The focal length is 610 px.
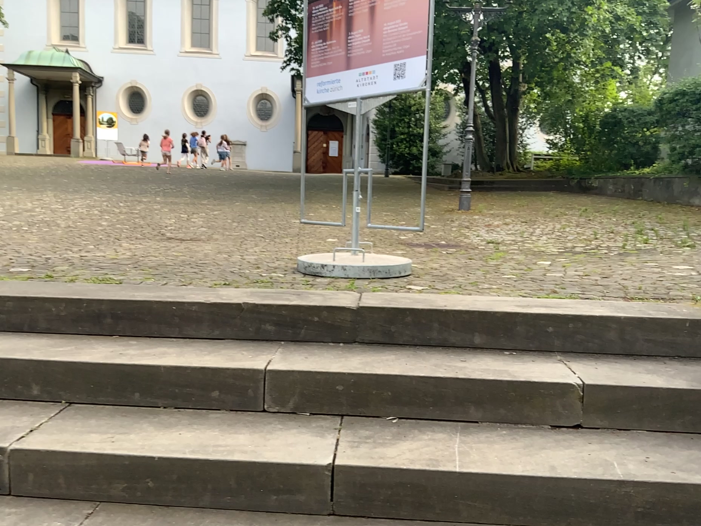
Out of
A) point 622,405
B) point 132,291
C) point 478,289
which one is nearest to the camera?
point 622,405

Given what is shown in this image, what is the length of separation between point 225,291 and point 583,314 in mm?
1407

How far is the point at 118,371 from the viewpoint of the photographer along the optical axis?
1985mm

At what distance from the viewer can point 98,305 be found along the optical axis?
7.69 ft

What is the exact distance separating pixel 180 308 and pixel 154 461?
2.61ft

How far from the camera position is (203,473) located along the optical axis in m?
1.63

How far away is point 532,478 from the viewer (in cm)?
159

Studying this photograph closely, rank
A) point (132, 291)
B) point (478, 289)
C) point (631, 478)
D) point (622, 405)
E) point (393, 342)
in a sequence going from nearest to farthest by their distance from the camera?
point (631, 478)
point (622, 405)
point (393, 342)
point (132, 291)
point (478, 289)

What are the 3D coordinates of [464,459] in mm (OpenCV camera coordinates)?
(311, 538, 1664)

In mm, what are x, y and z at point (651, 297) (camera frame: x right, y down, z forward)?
(1323, 151, 2679)

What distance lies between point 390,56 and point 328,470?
2.17 m

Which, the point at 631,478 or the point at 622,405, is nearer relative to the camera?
the point at 631,478

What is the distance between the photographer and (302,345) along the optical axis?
2111 mm

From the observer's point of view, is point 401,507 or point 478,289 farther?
point 478,289

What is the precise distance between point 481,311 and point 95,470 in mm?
1439

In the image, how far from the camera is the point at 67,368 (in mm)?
2024

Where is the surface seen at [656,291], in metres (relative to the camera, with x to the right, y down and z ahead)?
(1.40, 0.13, 2.78)

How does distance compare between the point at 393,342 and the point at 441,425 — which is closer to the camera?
the point at 441,425

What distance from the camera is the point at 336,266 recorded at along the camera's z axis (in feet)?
9.72

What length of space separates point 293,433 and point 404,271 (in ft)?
4.21

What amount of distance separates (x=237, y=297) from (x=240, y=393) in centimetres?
54

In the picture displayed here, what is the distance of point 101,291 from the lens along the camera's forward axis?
2.41 meters

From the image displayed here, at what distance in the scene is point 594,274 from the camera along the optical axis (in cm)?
316
